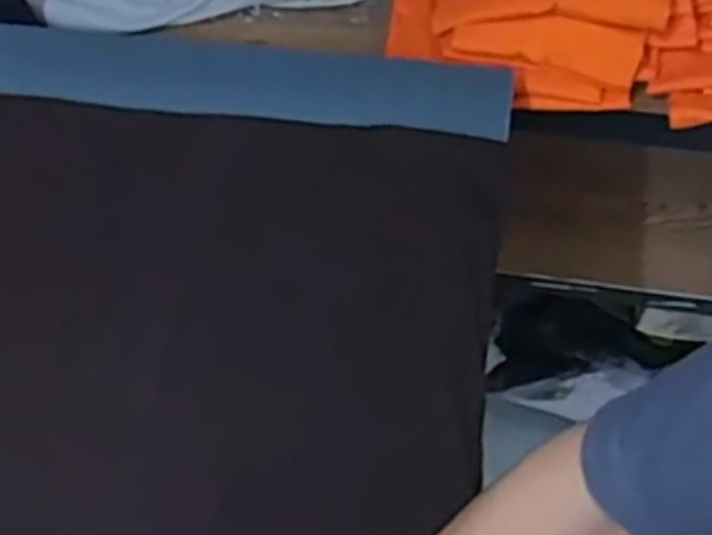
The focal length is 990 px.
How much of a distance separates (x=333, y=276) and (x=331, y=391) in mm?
100

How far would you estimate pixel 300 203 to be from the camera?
2.749 ft

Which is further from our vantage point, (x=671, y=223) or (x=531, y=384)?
(x=531, y=384)

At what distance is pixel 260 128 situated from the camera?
81.6cm

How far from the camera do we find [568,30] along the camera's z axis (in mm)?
821

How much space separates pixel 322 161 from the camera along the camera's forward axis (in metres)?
0.82

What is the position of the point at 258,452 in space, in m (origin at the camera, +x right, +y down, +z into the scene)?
(-0.083, 0.157, 0.859)

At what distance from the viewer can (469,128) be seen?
31.11 inches

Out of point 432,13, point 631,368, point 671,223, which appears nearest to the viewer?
point 432,13

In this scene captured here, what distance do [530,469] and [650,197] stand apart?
872 millimetres

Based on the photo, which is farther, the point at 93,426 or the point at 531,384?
the point at 531,384

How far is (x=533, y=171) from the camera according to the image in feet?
4.15

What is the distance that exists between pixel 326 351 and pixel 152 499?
18.8 cm

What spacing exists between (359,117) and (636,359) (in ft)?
2.90

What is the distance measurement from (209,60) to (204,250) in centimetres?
16.4

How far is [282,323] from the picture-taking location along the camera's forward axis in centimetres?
86.5

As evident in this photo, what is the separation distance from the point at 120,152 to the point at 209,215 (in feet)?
0.29

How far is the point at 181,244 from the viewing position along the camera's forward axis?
843mm

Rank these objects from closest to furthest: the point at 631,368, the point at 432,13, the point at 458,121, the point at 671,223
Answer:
the point at 458,121 → the point at 432,13 → the point at 671,223 → the point at 631,368

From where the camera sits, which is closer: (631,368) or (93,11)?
(93,11)

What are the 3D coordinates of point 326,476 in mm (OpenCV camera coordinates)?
(-25, 178, 862)

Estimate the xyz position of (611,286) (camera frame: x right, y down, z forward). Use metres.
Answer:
(0.310, 0.023, 1.200)

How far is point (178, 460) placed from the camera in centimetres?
84.4
